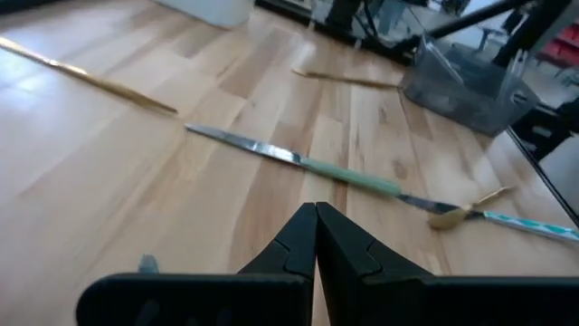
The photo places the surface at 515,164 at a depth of 45.3 cm.
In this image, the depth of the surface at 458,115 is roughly 49.5 cm.
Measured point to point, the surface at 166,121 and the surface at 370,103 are 30.2 cm apart.
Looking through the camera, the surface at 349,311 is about 6.7 cm away.
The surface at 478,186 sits 36.9 cm from the camera.
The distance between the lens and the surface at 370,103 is 45.3 cm.
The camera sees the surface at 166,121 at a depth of 27.8 cm.
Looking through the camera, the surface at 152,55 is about 35.6 cm away.
